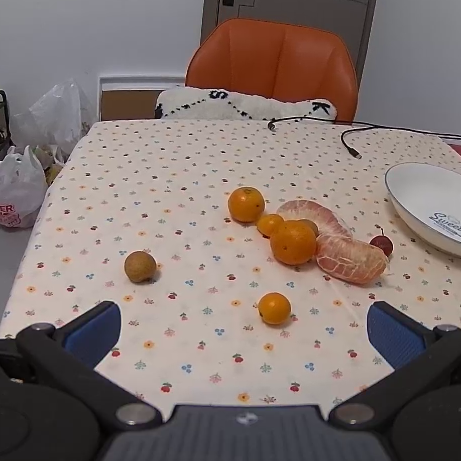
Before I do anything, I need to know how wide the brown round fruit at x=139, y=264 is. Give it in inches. 1.1 in
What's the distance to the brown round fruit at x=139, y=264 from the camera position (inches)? 11.9 in
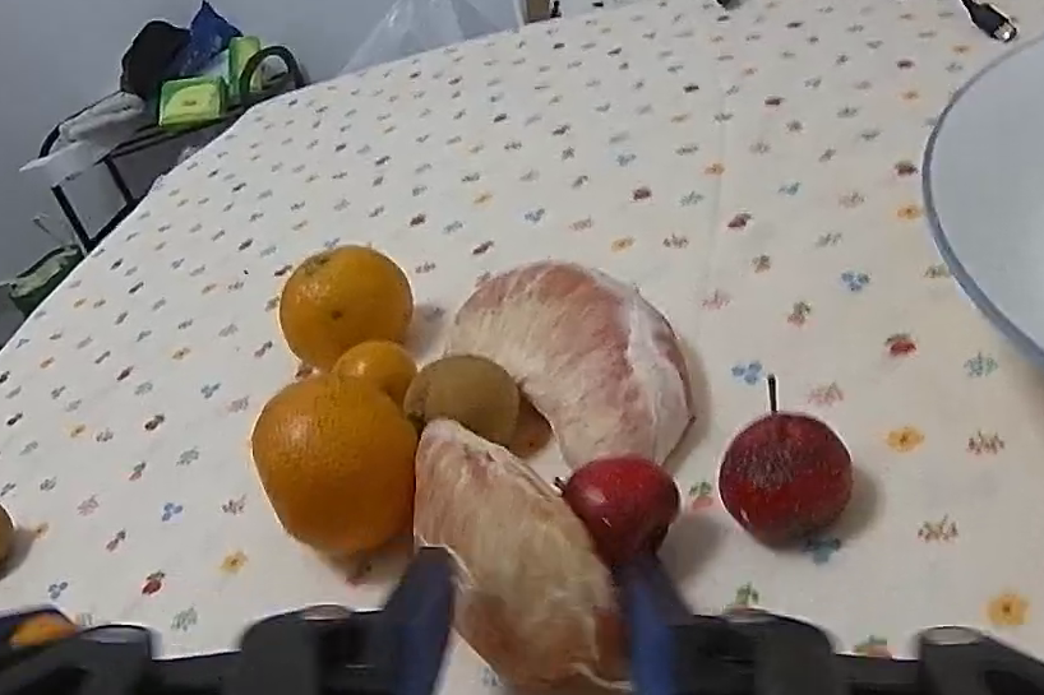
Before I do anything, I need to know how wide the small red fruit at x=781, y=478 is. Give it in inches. 1.0 in
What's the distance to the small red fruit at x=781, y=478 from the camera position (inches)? 6.9 in
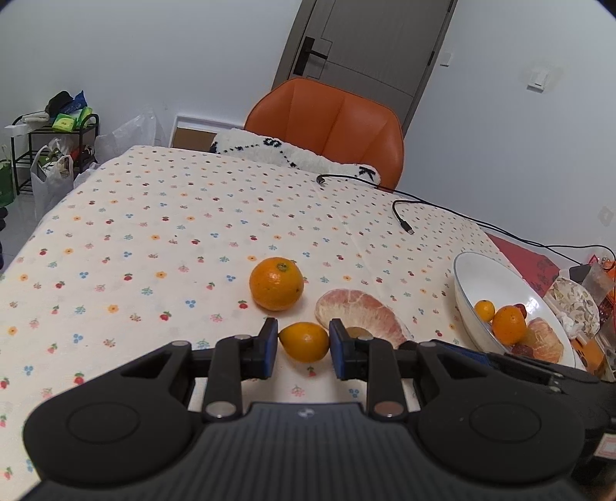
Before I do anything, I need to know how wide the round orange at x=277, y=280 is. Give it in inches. 1.5 in
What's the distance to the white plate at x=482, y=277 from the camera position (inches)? 12.6 in
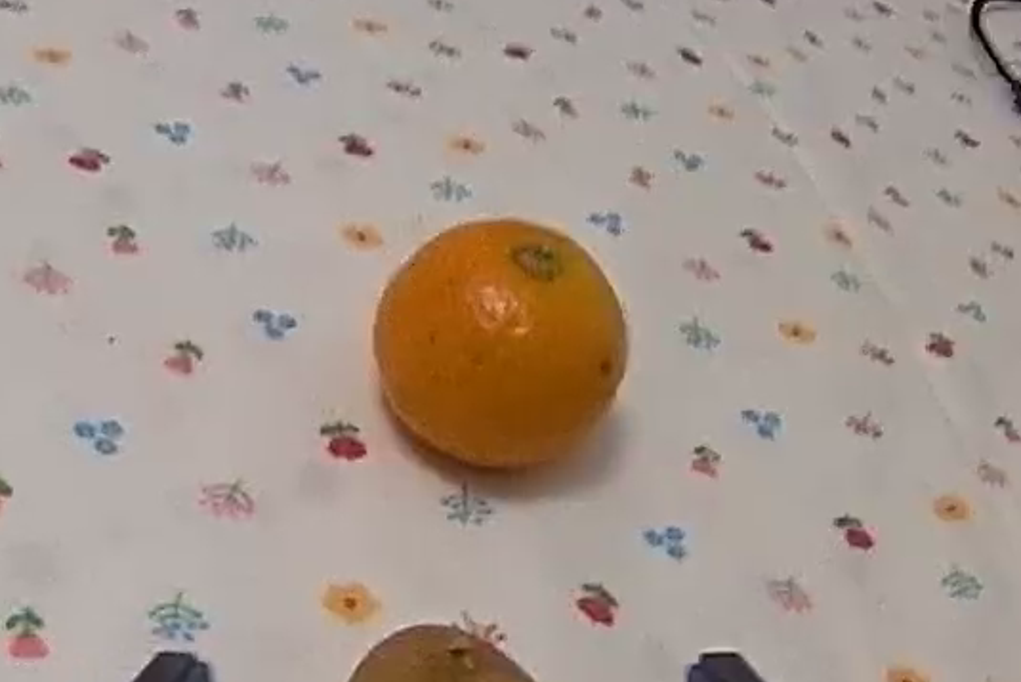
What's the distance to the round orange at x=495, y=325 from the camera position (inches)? 8.0 in
